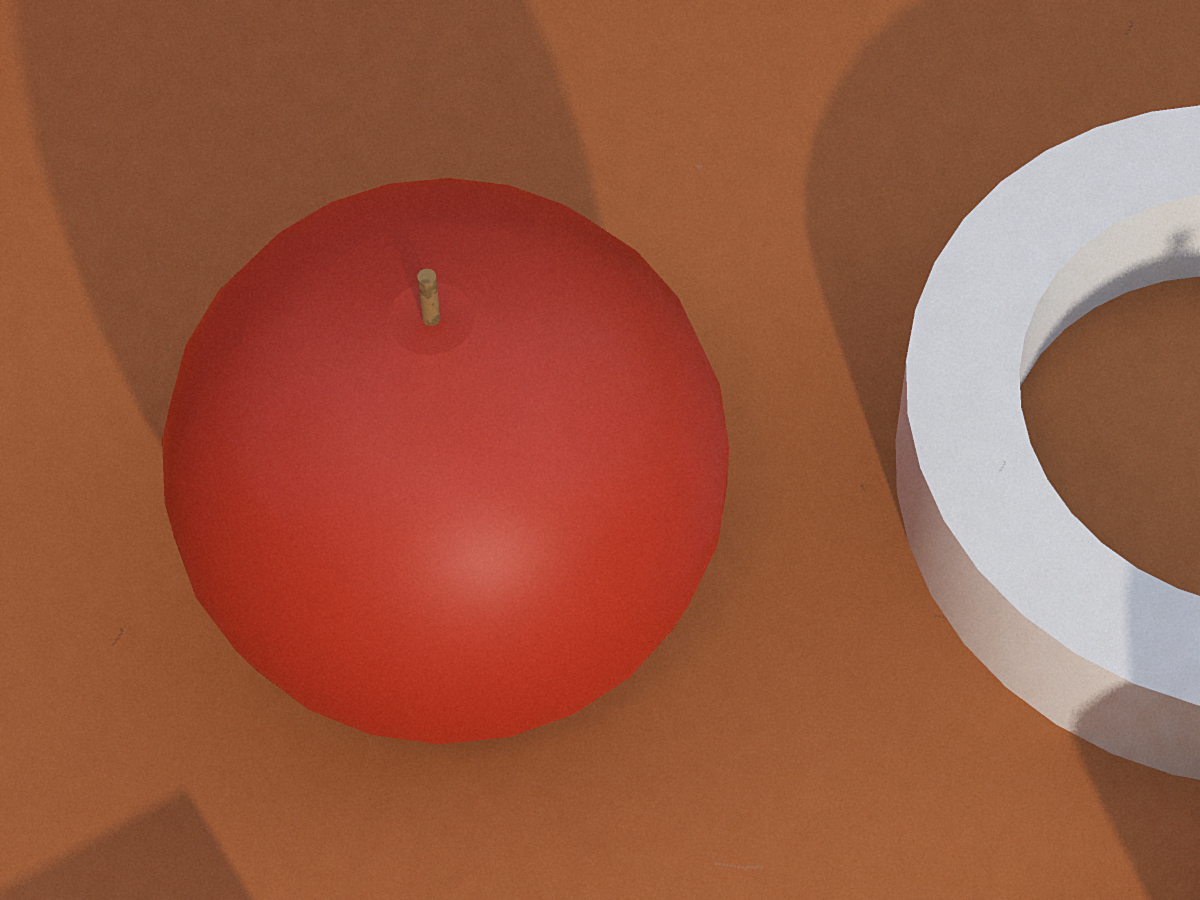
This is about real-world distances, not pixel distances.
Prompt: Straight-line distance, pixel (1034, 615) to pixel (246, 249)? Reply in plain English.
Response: Straight-line distance, pixel (1034, 615) to pixel (246, 249): 6.0 inches.

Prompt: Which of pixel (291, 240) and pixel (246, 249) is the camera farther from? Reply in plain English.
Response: Depth comparison of pixel (291, 240) and pixel (246, 249): the farther is pixel (246, 249).

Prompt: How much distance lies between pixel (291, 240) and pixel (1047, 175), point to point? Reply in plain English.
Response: Measured in 3D, the distance from pixel (291, 240) to pixel (1047, 175) is 5.1 inches.

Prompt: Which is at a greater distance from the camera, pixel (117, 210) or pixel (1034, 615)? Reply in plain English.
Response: As for pixel (117, 210) and pixel (1034, 615), the farther away is pixel (117, 210).

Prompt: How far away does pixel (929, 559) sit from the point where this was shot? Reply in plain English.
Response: The distance between the camera and pixel (929, 559) comes out to 18.9 inches.

